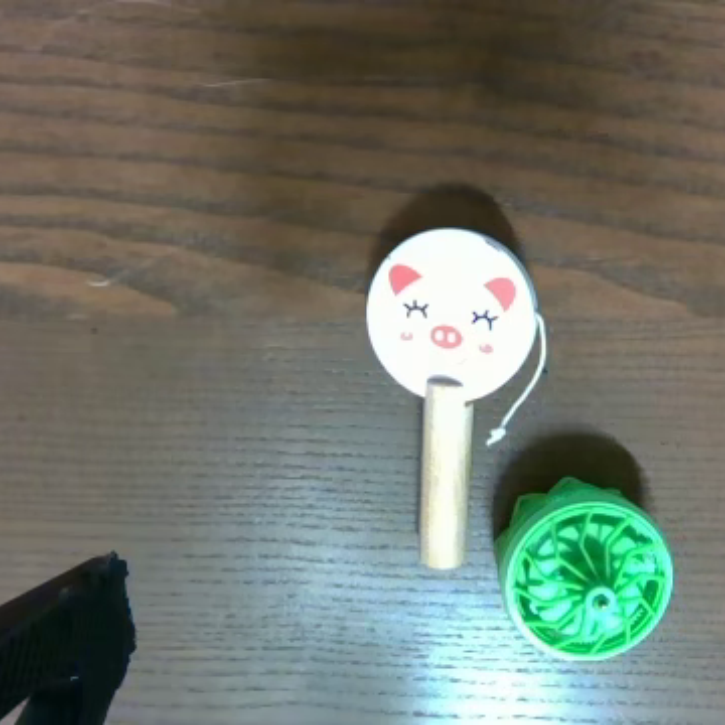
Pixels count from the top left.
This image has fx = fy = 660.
Query: Pulling a string tight with the round green ridged toy as the anchor and the wooden handle as the far end, which way does it stretch in the image, right or left?
Result: left
Query: In standard image pixel coordinates, would the check x(the round green ridged toy) < x(the wooden handle) pass?
Result: no
